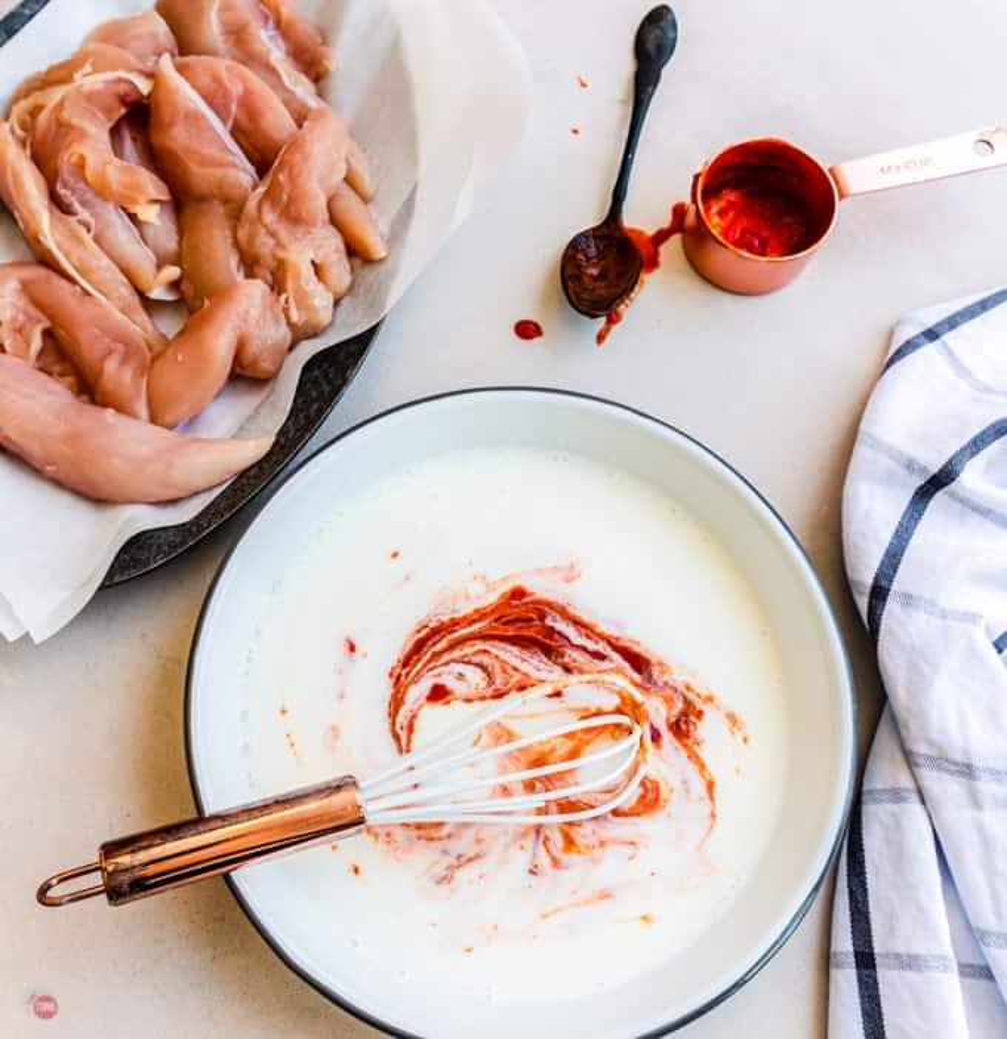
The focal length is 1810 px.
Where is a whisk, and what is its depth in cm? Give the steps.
Position in the image: (373, 804)
Edge pixels: (40, 888), (644, 737)
Size in the image = √((644 − 40)² + (888 − 737)²) = 623 px
Actual size ≈ 21.4 cm
Distance from the camera = focal length × actual size / size in the image = 1810 × 21.4 / 623 = 62.2 cm
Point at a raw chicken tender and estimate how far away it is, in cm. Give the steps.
Position in the image: (200, 184)
Edge pixels: (168, 56), (221, 287)
Size in the image = √((221 − 168)² + (287 − 56)²) = 237 px
Actual size ≈ 9.7 cm
Distance from the camera = focal length × actual size / size in the image = 1810 × 9.7 / 237 = 74.1 cm
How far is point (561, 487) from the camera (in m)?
0.74
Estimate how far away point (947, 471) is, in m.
0.73
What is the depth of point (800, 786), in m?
0.69
